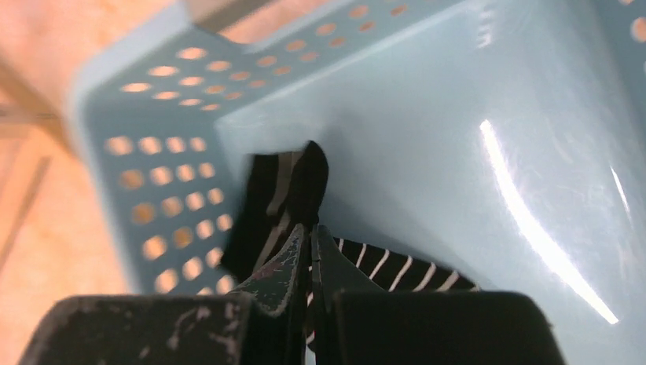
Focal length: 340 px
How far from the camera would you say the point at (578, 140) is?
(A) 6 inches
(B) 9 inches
A

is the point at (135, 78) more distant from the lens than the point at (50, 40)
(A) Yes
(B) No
B

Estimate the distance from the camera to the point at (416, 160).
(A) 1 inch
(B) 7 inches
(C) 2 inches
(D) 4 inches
B

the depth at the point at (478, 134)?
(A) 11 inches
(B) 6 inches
B

